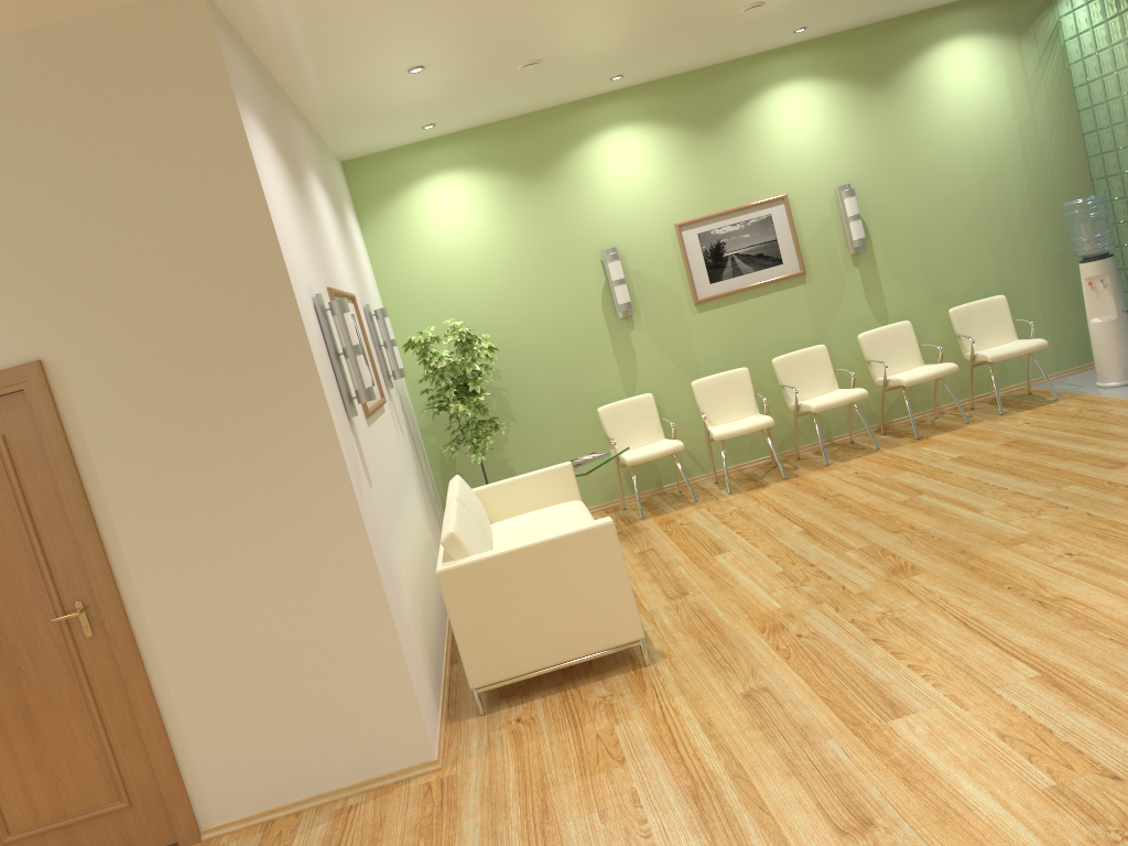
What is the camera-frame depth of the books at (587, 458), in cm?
734.4
